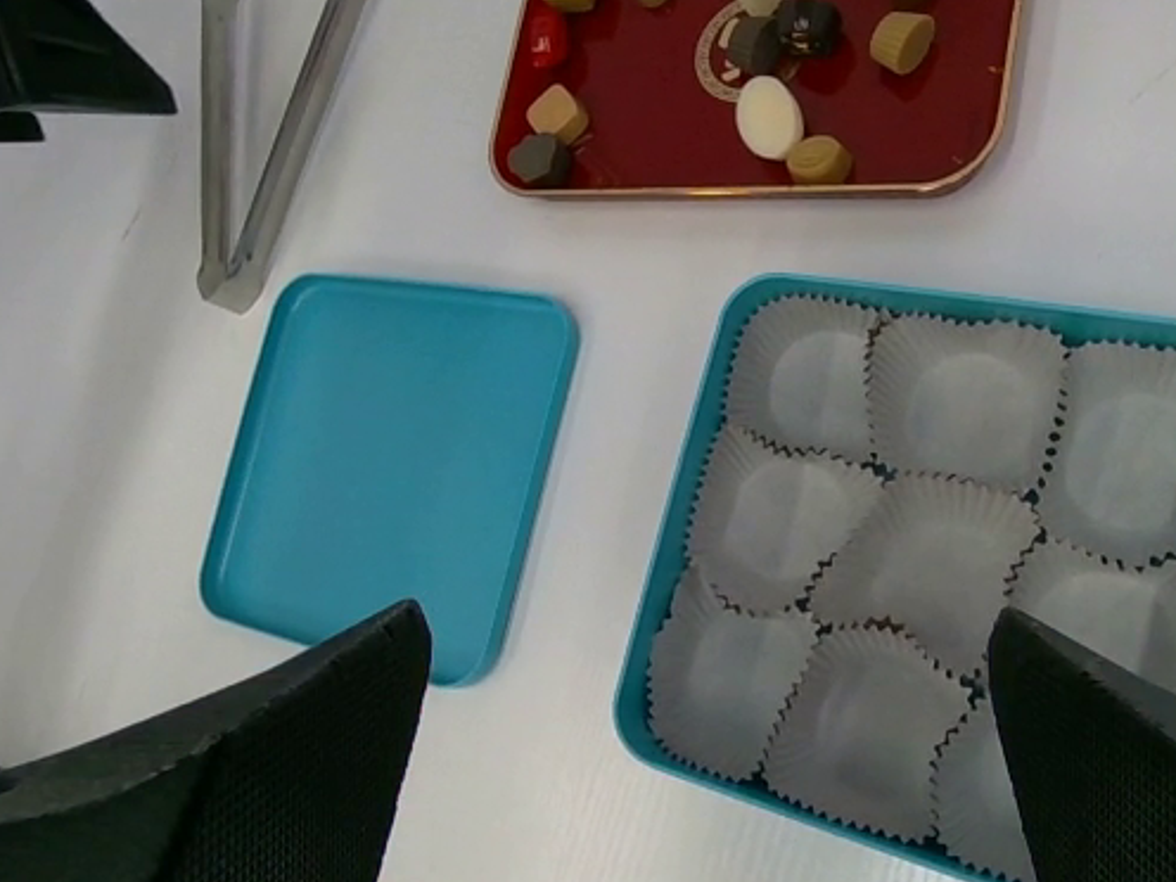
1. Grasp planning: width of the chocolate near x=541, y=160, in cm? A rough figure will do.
around 3 cm
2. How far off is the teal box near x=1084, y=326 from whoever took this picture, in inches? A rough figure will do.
around 12 in
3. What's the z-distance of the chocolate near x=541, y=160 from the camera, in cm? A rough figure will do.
around 43 cm
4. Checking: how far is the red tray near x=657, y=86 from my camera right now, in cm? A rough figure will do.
around 44 cm
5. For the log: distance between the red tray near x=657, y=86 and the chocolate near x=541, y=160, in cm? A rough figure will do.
around 7 cm
